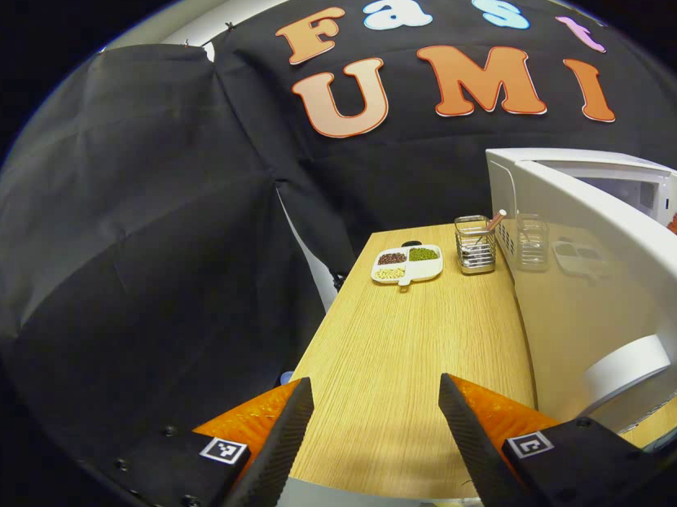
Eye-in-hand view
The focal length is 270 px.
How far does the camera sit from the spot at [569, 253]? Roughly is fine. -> Approximately 7 in.
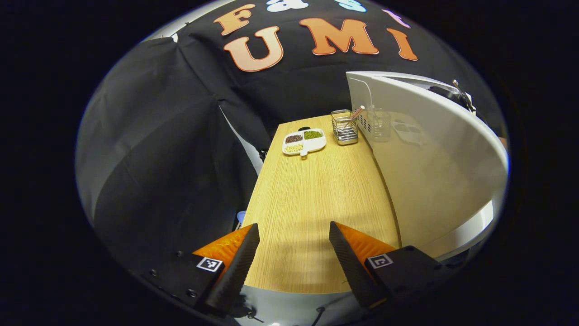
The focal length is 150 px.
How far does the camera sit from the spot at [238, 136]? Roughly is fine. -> Approximately 37 in.
